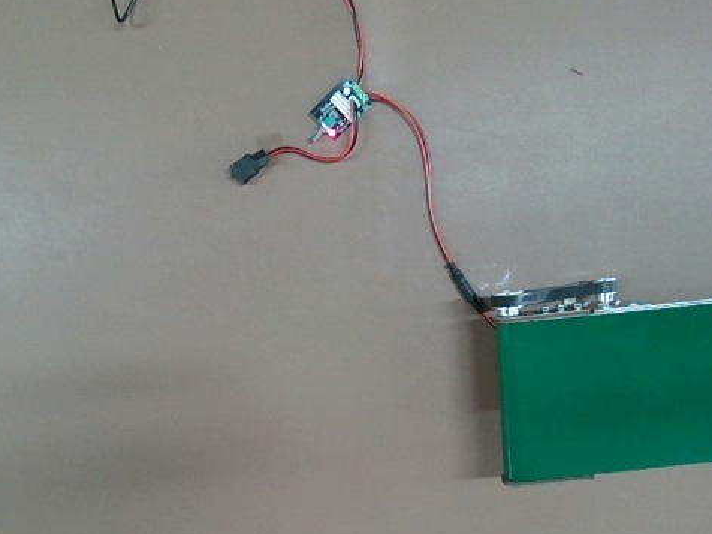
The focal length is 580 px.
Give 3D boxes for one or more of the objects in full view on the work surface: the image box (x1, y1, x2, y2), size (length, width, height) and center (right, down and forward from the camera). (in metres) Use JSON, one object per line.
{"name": "small circuit board", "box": [488, 278, 619, 320], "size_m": [0.124, 0.028, 0.068], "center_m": [0.180, 0.030, 0.560]}

